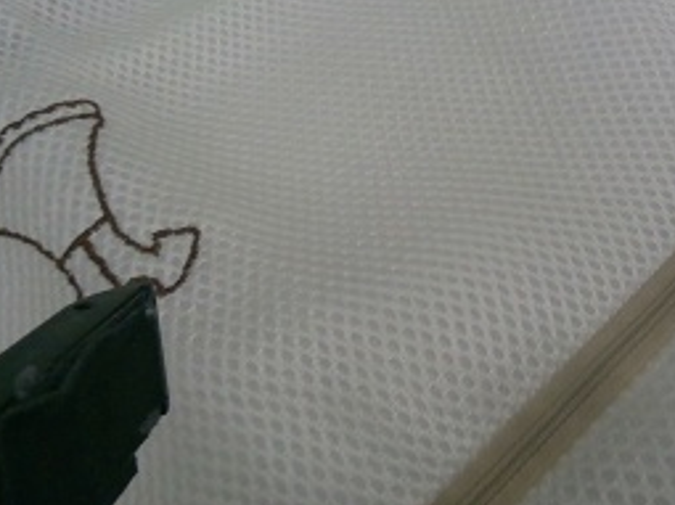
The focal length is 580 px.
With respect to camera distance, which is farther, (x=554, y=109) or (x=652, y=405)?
(x=554, y=109)

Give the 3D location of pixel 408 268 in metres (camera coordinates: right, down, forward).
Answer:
(0.018, 0.004, 0.142)

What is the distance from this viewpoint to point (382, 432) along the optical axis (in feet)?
0.406

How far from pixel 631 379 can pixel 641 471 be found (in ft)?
0.065

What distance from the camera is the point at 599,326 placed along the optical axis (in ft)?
0.422

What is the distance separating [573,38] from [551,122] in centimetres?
3.5

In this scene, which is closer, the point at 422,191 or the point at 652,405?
the point at 652,405

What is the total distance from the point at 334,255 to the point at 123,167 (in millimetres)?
66

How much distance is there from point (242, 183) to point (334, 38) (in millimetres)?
62

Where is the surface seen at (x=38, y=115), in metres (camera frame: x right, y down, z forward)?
(-0.086, -0.040, 0.176)

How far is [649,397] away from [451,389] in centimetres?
4.4

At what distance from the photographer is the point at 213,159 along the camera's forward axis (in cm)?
16.9

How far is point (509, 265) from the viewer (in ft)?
0.453

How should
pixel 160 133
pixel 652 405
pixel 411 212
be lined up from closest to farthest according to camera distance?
1. pixel 652 405
2. pixel 411 212
3. pixel 160 133

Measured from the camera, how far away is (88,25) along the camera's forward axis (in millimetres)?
197

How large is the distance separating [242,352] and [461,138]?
0.274 feet

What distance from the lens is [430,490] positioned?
118 millimetres

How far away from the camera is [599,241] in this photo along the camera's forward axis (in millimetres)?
139

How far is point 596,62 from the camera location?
167mm

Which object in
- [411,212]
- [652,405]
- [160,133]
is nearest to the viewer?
[652,405]

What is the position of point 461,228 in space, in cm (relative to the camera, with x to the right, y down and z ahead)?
(3.2, -0.6, 14.6)

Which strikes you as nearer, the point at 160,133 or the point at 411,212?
the point at 411,212

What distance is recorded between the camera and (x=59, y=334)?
0.077 m
